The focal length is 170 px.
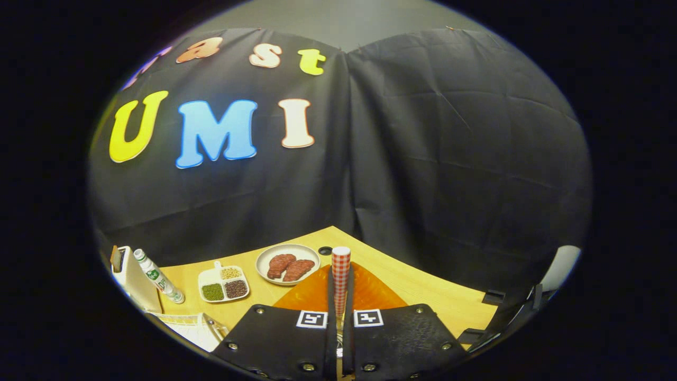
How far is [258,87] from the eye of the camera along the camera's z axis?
557 millimetres

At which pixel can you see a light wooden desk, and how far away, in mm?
(423,289), 348 mm

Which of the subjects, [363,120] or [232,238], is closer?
[232,238]

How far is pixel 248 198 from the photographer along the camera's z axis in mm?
636

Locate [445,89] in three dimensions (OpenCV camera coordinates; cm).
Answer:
(42.5, -51.7, 48.5)

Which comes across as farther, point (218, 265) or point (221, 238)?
point (221, 238)

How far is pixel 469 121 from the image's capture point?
1.526 ft

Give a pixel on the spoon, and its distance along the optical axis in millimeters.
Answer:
(341, 278), 114 millimeters

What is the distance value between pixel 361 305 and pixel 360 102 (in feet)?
3.438

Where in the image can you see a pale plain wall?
(344,21)

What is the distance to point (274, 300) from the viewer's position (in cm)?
32.1

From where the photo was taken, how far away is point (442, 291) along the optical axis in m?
0.321

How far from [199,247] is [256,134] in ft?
1.904

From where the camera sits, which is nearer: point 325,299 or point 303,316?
point 303,316

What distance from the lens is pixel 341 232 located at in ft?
2.240

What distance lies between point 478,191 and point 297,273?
0.695m

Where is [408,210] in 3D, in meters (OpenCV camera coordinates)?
(0.322, 0.073, 0.814)

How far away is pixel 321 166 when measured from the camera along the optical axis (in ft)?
2.807

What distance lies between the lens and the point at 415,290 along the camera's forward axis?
349 millimetres

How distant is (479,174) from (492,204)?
0.466 ft
